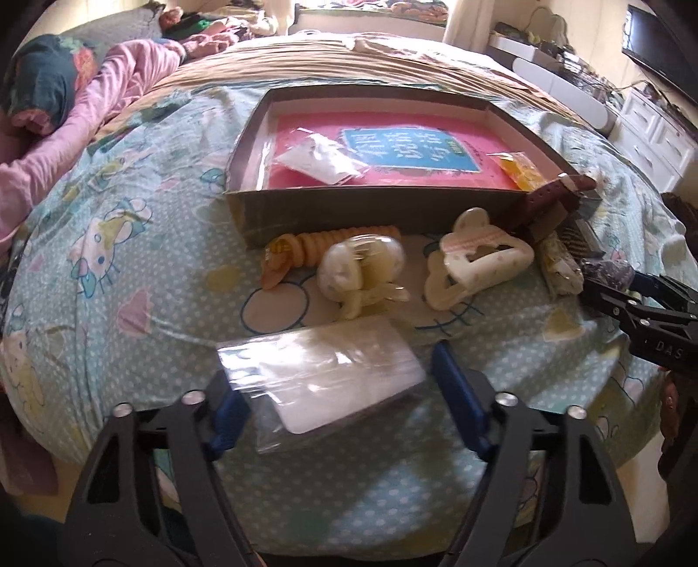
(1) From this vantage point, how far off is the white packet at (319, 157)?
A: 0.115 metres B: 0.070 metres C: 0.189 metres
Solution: C
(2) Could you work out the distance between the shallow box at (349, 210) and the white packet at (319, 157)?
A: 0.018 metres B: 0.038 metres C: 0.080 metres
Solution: C
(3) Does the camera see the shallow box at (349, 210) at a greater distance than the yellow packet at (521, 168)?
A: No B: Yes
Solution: A
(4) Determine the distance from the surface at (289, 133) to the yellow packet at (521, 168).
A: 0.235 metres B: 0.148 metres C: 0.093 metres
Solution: A
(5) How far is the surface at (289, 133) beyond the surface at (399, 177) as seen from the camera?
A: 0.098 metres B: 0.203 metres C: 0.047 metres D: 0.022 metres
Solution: C
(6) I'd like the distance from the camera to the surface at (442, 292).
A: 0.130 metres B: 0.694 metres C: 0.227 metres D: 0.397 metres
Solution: A
